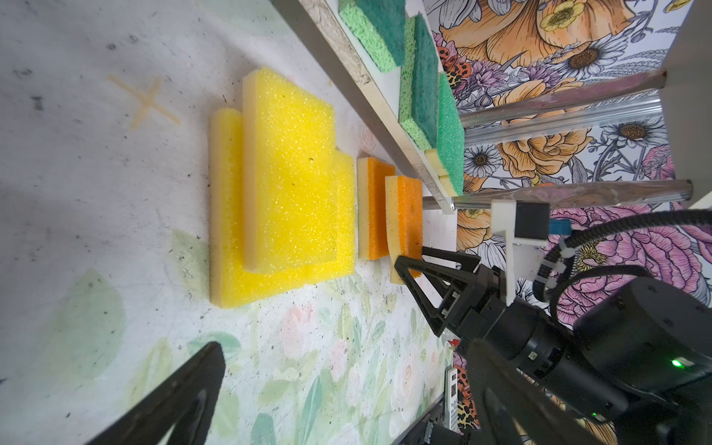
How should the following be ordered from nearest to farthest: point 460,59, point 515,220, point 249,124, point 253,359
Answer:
1. point 249,124
2. point 253,359
3. point 515,220
4. point 460,59

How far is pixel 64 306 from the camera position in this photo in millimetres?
109

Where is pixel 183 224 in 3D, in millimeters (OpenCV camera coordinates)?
(-97, 6, 148)

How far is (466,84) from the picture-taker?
2.276 ft

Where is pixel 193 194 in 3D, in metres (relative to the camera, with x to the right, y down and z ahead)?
(-0.094, -0.012, 0.153)

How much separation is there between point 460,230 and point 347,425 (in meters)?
0.699

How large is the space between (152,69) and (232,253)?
10.5 centimetres

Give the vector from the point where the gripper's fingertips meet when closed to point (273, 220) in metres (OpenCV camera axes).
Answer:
(-0.043, -0.048, 0.055)

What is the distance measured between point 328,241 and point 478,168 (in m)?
0.846

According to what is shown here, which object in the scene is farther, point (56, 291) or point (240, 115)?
point (240, 115)

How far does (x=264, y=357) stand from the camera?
0.192 meters

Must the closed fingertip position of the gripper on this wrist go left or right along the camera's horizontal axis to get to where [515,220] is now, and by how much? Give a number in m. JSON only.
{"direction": "right", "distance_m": 0.154}

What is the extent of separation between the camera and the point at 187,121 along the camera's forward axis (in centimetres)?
15.1

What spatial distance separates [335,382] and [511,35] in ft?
2.345

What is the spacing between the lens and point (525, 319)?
23.2 cm

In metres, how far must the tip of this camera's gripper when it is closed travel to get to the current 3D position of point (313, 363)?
0.167

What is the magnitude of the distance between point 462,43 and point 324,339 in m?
0.665

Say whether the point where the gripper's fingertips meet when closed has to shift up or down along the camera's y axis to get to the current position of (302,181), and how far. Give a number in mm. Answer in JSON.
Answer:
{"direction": "up", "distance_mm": 72}

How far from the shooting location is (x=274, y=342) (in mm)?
200

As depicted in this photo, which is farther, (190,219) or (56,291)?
(190,219)

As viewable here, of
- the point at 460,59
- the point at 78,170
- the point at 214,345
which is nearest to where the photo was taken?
the point at 214,345

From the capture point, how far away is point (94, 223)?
0.117m

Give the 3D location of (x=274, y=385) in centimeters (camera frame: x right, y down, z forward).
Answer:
(-5.8, 12.8, 19.9)

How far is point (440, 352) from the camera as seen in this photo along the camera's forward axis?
59.1cm

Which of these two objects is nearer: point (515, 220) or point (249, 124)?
point (249, 124)

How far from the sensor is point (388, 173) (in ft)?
1.082

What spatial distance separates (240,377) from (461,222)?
81.7 centimetres
